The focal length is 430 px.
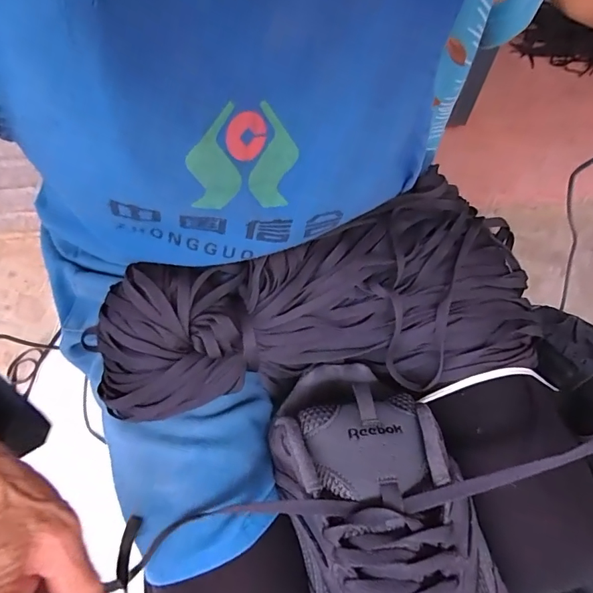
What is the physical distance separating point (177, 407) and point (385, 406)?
13.7 centimetres

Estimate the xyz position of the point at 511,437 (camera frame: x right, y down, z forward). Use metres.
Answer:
(0.136, 0.090, 0.277)

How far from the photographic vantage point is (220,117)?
8.70 inches

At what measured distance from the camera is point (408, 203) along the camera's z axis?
341 mm

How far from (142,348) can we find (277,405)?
0.371 ft

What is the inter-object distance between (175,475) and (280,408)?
86 mm

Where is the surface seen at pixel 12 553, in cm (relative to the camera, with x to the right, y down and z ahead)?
(-12.1, 10.9, 18.5)

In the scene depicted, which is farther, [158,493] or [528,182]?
[528,182]

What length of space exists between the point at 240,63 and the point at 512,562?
32.2 cm

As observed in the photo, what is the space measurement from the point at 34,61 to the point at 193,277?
0.482 ft

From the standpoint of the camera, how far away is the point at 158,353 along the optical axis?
0.293 m

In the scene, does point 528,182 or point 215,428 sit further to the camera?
point 528,182

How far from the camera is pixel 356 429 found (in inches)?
10.23

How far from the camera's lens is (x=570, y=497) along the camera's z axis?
0.933 ft

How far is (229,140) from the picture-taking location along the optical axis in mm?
230

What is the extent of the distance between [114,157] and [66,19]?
0.065m

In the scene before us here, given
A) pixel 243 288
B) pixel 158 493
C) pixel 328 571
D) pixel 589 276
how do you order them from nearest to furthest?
pixel 328 571, pixel 158 493, pixel 243 288, pixel 589 276

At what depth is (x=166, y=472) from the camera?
0.945 ft

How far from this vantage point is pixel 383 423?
0.873ft

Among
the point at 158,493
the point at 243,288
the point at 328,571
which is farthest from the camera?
the point at 243,288

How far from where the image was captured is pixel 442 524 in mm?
231

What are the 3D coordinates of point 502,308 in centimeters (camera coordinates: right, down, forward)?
(15.5, 0.9, 32.6)

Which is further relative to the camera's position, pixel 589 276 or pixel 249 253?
pixel 589 276
